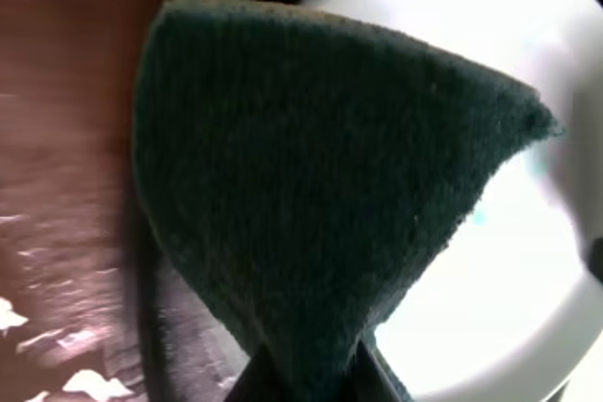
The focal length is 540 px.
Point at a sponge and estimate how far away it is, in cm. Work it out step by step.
Position in the image: (328, 134)
Edge pixels: (150, 32), (429, 262)
Size in pixels = sqrt((429 - 150)^2 + (262 - 32)^2) = 362 px
True size: about 5.8 cm
Depth = focal length * true size / size in pixels = 540 * 5.8 / 362 = 8.7 cm
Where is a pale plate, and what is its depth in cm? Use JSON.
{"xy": [486, 336], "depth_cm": 22.0}
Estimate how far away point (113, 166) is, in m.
0.168
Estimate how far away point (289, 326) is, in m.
0.078
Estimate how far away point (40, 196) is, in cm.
16.1
